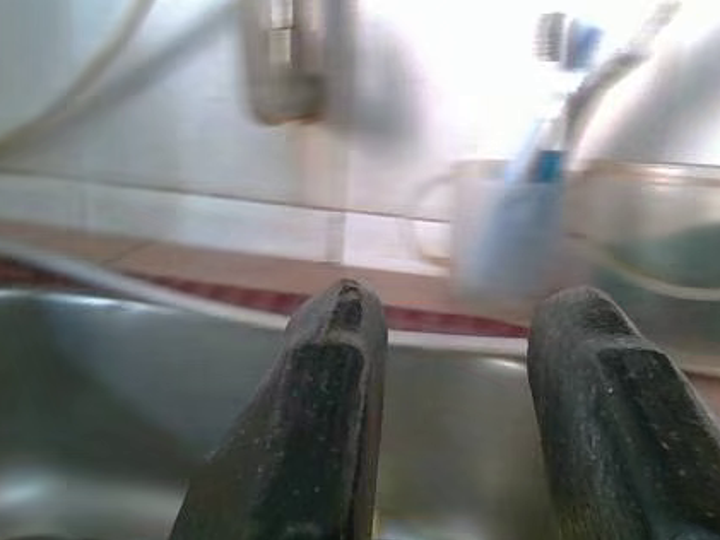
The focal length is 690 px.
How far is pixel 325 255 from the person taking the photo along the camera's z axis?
467 mm

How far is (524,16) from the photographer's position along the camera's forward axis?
1.313ft

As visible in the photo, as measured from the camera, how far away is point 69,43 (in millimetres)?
459

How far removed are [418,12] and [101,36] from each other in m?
0.204

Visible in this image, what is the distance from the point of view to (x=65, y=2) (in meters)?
0.451

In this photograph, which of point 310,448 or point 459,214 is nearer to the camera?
point 310,448

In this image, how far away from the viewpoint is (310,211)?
1.514 ft

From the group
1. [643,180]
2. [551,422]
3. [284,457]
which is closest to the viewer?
[284,457]

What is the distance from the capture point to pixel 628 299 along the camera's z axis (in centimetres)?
32.5

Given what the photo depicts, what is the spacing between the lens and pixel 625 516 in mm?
60

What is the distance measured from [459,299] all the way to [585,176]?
3.94 inches

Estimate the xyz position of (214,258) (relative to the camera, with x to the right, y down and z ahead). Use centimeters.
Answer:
(-9.5, -0.7, 46.1)

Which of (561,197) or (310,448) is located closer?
(310,448)

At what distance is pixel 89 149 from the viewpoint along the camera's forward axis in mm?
478

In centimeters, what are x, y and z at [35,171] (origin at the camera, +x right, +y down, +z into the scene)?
(-22.5, -6.8, 49.1)

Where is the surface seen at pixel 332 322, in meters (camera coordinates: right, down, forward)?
(-0.003, 0.006, 0.080)

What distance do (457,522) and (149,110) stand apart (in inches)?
12.70

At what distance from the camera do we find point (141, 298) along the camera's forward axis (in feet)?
1.314

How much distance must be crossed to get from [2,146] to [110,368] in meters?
0.188

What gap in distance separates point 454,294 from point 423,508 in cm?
12.5

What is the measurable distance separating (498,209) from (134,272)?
222 millimetres

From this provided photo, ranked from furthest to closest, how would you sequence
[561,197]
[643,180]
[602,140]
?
1. [602,140]
2. [561,197]
3. [643,180]

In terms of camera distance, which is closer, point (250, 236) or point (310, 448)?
point (310, 448)
